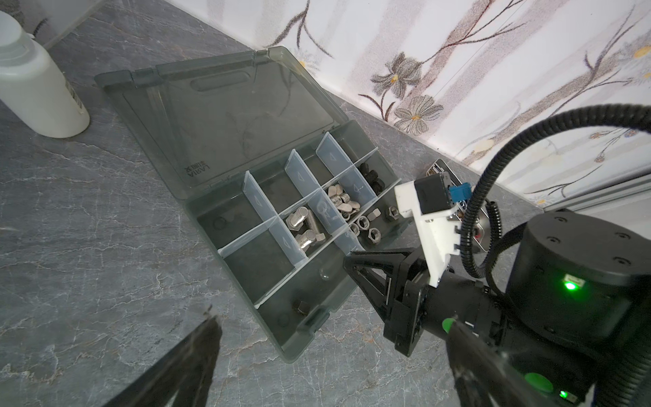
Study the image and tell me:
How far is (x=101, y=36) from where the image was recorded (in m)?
0.319

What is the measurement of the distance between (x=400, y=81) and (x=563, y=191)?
2.091 feet

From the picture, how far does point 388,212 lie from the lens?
41.3cm

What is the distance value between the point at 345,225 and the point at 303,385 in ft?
0.614

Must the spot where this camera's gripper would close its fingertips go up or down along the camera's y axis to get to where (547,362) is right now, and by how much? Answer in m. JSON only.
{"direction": "down", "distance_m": 0.049}

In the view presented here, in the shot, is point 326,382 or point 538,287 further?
point 326,382

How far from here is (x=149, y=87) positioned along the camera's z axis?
31.5 centimetres

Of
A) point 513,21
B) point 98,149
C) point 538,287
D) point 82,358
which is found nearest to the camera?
point 538,287

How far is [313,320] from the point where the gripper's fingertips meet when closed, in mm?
196

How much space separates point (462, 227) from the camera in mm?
199

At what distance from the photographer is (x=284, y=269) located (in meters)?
0.308

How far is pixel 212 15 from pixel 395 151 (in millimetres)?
432

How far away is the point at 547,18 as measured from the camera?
369 millimetres

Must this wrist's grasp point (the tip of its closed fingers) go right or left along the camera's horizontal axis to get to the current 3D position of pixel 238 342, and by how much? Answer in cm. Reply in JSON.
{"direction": "left", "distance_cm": 10.7}

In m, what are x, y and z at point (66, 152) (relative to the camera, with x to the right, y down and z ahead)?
(-0.299, -0.050, 0.255)

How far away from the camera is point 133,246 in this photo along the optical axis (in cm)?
25.0

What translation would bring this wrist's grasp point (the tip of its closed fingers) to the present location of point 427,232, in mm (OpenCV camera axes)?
(87, -24, 113)

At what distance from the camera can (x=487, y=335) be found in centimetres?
17.6

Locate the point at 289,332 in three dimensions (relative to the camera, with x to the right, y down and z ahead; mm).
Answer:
(-54, 154, 284)

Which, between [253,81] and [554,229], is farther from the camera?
[253,81]

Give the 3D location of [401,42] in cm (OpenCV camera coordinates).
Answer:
(12.8, -27.5, 42.2)

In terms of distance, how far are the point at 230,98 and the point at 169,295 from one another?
10.97 inches

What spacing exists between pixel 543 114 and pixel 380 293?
0.562m

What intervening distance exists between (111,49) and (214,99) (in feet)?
0.458

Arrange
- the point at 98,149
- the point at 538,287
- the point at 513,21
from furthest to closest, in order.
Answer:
1. the point at 513,21
2. the point at 98,149
3. the point at 538,287

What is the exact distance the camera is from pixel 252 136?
358 mm

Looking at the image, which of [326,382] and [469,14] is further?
[469,14]
